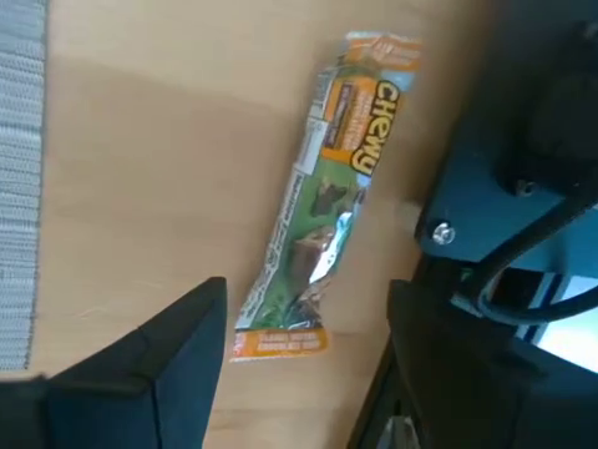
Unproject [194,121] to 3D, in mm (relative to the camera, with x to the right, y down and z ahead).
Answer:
(-36, -36, 138)

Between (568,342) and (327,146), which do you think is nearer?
(327,146)

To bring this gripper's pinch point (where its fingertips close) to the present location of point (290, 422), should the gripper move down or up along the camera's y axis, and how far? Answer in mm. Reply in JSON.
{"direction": "down", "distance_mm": 85}

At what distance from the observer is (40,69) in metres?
0.118

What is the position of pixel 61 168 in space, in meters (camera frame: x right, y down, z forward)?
(-0.080, -0.019, 0.131)

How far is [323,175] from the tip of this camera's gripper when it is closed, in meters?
0.051

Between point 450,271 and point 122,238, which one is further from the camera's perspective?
point 450,271

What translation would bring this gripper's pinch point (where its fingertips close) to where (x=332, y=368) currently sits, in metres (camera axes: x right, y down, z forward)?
(0.013, 0.054, 0.093)

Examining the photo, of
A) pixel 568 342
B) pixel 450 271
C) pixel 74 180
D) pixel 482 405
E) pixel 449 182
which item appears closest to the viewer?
pixel 482 405

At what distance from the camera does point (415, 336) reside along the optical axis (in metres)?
0.091

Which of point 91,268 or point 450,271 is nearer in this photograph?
point 91,268

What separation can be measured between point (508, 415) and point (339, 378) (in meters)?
0.153

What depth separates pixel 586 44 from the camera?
143 mm

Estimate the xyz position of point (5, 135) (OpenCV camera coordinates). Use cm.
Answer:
(-9.4, -2.8, 12.2)

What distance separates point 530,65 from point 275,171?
3.80 inches

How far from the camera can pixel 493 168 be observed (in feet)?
0.510

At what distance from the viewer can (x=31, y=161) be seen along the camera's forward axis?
4.99 inches

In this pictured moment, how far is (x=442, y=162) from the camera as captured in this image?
15.4 centimetres

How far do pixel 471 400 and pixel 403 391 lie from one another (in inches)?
5.35

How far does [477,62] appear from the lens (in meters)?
0.163

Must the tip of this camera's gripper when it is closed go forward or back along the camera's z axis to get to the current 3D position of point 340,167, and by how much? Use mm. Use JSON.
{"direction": "forward", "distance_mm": 38}

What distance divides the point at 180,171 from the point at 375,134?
7.2 cm

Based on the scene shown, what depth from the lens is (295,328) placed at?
0.172m

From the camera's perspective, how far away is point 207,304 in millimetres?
80

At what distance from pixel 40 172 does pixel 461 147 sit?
14.7cm

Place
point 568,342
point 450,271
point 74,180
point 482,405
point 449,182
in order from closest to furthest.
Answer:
point 482,405
point 74,180
point 449,182
point 450,271
point 568,342

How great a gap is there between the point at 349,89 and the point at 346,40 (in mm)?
17
